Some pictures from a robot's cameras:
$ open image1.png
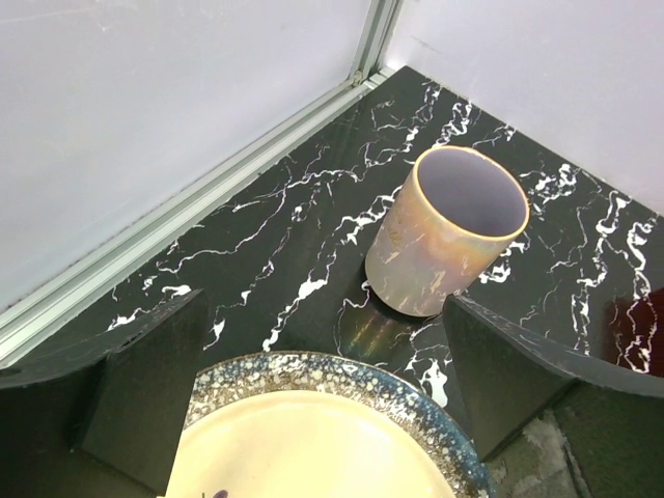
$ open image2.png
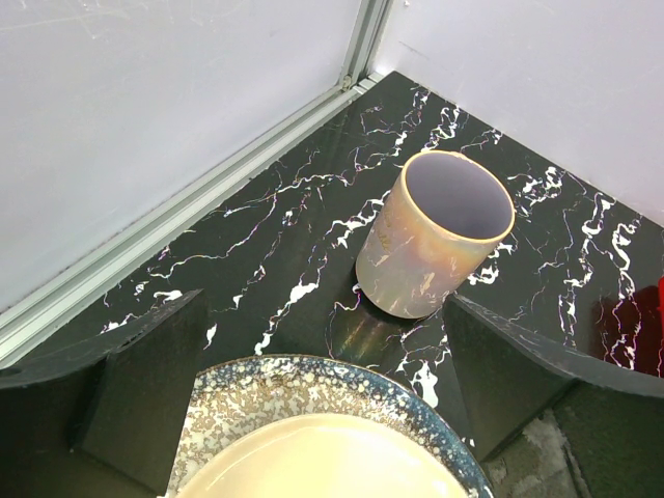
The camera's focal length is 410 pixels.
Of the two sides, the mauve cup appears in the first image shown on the right.
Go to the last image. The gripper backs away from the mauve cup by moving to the left.
